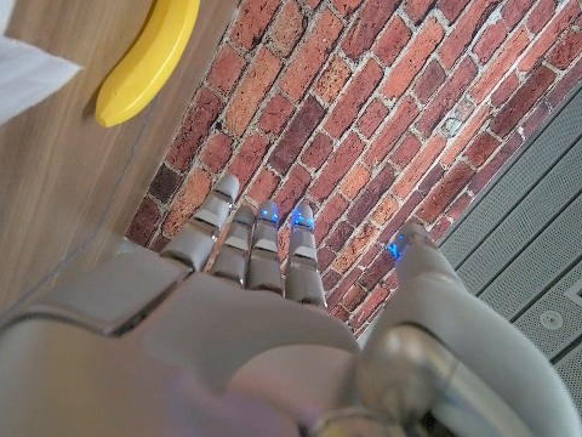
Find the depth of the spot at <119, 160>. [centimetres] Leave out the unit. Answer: 37.9
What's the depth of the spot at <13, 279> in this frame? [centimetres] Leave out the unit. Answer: 26.6
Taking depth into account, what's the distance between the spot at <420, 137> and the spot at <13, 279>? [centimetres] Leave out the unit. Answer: 82.0
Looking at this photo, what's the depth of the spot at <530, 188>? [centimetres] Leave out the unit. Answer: 143.1
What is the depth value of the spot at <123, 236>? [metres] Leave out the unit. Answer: 0.689
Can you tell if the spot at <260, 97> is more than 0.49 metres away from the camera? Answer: yes
